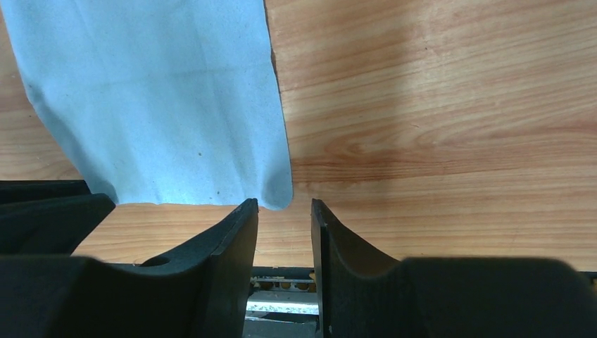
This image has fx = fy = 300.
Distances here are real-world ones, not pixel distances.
- what is distance between the spot at pixel 464,185 and the spot at pixel 143,17
- They're about 156mm apart.
- What depth does the camera see the spot at pixel 134,66 at?
- 140mm, roughly.
- The spot at pixel 58,153 vs the spot at pixel 143,17: is the first one nearer the camera? Answer yes or no.
- No.
- Please compute the straight-line distance between the spot at pixel 177,168 and the spot at pixel 117,74.
- Approximately 54mm.
